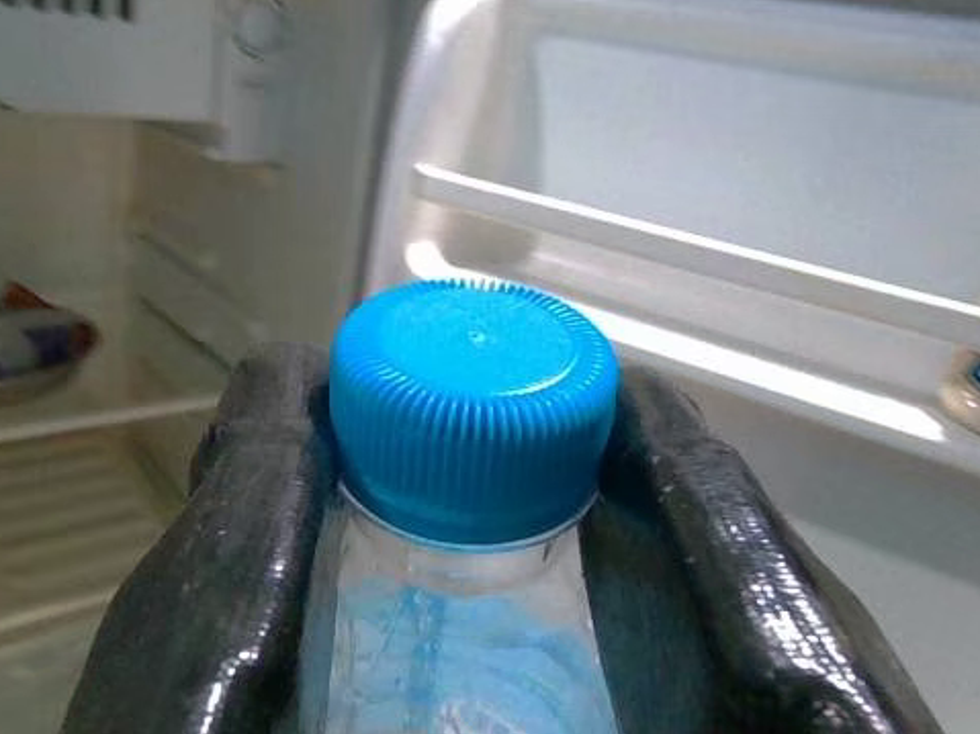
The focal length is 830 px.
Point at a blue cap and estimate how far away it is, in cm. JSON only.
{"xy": [469, 407], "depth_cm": 7.5}
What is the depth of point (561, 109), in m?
0.404
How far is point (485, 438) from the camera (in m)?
0.075
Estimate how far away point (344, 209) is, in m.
0.513
